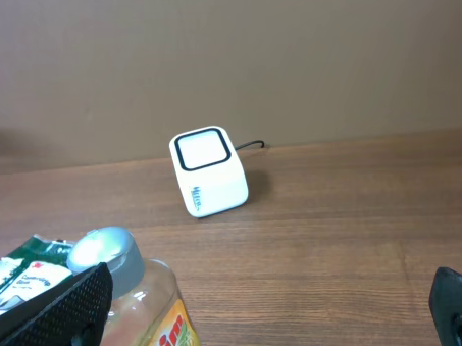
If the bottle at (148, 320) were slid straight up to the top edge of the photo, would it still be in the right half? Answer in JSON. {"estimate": "no"}
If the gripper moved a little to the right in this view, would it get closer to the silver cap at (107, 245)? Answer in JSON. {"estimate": "no"}
